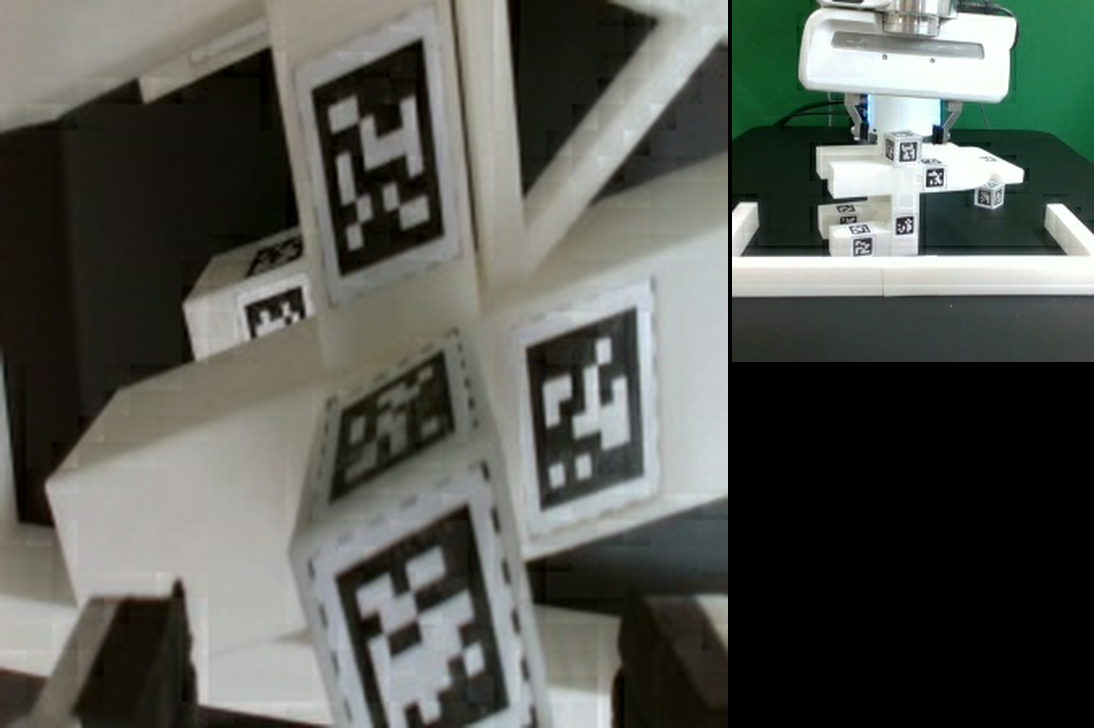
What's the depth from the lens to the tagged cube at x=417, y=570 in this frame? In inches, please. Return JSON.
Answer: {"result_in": 2.8}
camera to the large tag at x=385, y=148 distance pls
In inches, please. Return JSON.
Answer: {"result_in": 3.6}
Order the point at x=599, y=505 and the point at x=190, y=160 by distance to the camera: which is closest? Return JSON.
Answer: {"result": "point at x=599, y=505"}
